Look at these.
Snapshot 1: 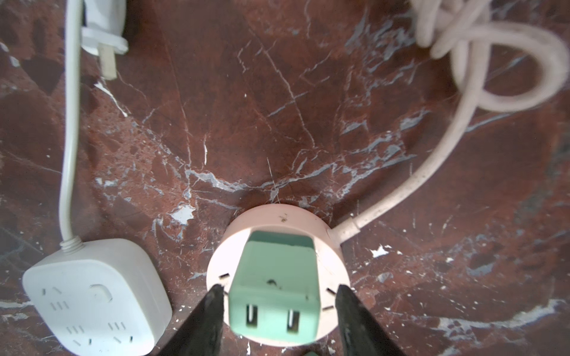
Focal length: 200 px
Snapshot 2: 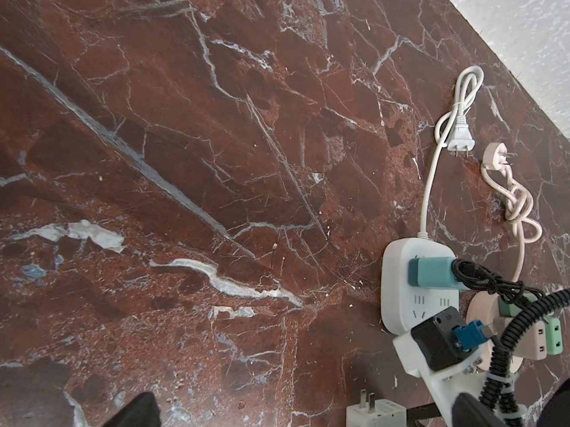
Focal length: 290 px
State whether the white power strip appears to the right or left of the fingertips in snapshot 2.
right
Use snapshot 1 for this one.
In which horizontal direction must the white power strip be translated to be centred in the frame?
right
